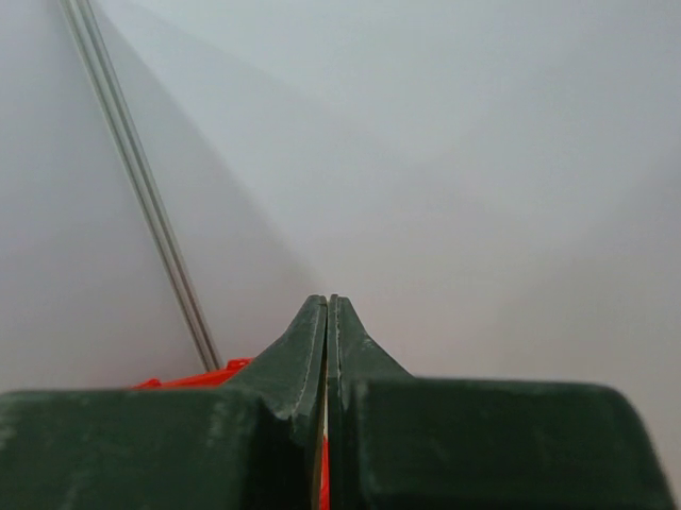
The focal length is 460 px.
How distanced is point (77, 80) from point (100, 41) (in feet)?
0.266

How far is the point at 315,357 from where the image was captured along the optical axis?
9.4cm

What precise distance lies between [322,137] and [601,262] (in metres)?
0.374

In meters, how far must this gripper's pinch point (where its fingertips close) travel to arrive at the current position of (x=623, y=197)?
0.431

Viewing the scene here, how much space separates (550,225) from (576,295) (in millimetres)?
87

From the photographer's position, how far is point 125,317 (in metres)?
0.844

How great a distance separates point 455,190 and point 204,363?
70.7 centimetres

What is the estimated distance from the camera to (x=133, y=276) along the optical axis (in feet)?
2.806

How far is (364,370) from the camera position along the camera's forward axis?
88 mm

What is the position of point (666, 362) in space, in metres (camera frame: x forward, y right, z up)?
(0.496, 0.350, -0.116)

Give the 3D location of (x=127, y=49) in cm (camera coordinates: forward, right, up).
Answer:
(77.3, -37.0, 35.7)

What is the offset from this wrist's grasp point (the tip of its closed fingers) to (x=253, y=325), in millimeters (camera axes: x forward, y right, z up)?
(737, -159, -121)

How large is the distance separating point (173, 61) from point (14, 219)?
0.352 metres

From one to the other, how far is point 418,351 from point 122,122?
65.2cm

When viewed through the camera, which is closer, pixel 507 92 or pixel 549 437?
pixel 549 437

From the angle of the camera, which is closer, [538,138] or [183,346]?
[538,138]

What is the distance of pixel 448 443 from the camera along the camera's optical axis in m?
0.032

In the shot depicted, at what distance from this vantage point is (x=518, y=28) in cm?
45.6

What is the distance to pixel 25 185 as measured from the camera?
695 mm

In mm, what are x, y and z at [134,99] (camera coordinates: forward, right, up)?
(806, -371, 281)

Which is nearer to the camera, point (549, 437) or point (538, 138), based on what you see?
point (549, 437)

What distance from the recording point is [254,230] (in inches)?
30.53

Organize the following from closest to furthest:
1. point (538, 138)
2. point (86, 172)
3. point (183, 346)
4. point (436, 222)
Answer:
point (538, 138) < point (436, 222) < point (86, 172) < point (183, 346)

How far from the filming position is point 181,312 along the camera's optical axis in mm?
948

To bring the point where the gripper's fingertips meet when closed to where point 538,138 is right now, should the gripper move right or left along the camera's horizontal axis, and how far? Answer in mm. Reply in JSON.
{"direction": "right", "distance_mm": 218}

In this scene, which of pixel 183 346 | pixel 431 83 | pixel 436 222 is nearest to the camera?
pixel 431 83

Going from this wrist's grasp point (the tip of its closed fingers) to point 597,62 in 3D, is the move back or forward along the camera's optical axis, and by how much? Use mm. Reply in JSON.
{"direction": "forward", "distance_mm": 280}
